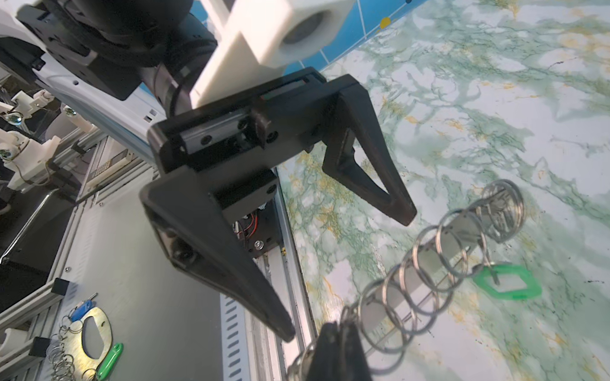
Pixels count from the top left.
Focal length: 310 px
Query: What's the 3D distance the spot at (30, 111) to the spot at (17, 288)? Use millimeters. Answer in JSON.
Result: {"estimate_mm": 678}
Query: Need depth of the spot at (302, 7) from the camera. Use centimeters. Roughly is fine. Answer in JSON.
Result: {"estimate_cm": 9}
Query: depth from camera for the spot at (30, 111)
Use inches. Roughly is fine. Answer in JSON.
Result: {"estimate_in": 40}
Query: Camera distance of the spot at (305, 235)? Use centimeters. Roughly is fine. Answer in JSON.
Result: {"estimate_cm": 46}
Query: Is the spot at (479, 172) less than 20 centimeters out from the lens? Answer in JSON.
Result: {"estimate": false}
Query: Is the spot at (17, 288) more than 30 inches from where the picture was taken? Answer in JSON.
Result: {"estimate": true}
